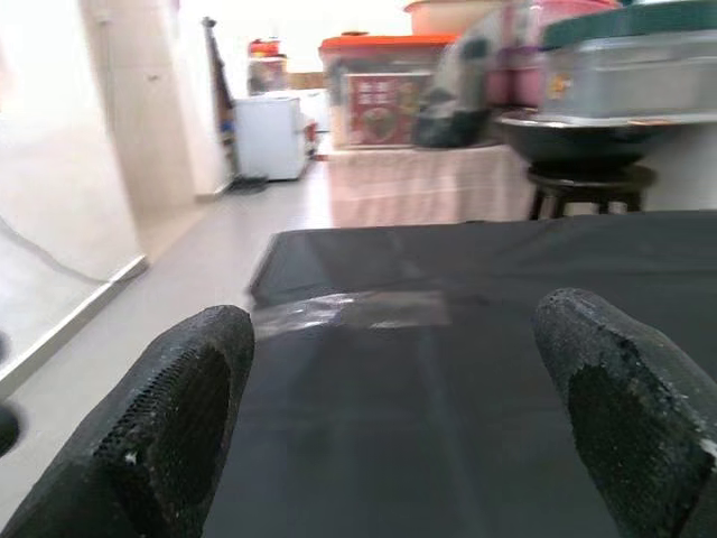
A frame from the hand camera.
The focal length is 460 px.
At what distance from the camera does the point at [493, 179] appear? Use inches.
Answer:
48.0 in.
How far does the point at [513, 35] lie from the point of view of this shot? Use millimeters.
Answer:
1215 mm.
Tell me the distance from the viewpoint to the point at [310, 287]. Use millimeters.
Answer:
439 mm.
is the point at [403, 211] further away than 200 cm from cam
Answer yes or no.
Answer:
No.
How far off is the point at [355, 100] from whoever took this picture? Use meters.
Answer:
1.186 m.
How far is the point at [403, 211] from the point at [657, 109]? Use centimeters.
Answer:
60.9 cm.
